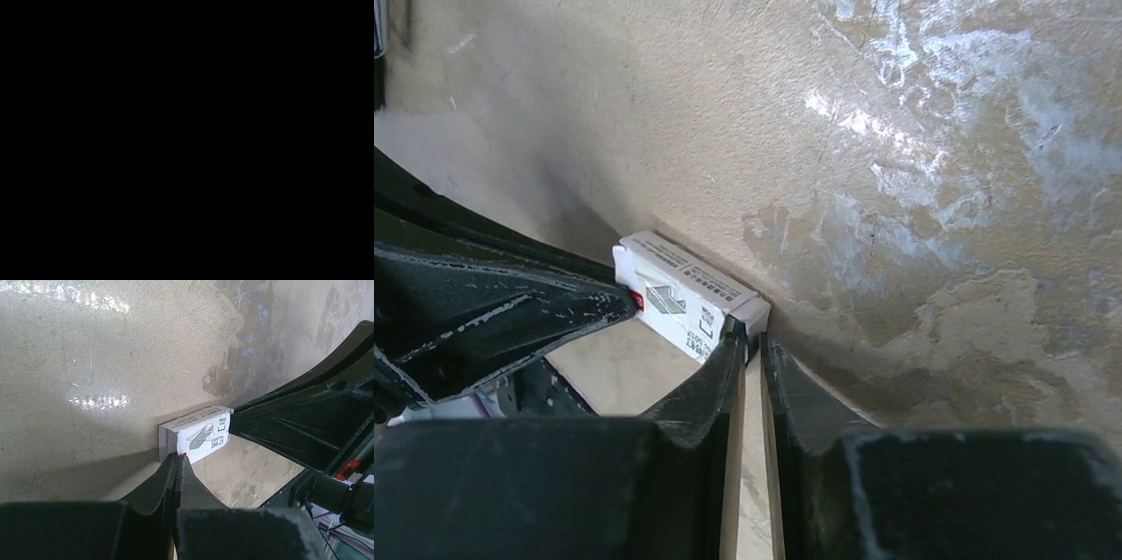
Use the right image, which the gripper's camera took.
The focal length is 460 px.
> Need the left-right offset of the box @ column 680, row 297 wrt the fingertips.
left 24 mm
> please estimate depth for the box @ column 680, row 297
about 155 mm
